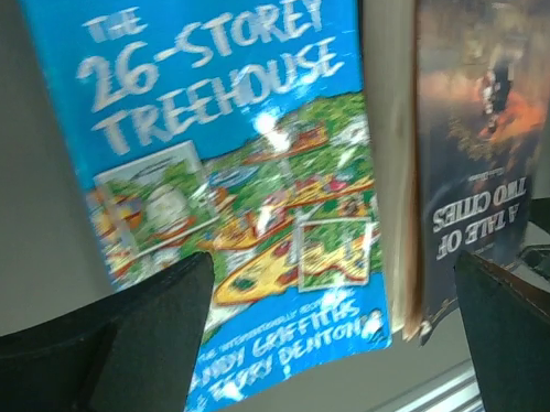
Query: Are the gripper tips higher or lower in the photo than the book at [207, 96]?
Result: Lower.
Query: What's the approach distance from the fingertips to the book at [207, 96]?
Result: Approximately 68 millimetres.
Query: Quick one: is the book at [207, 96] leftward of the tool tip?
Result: Yes.
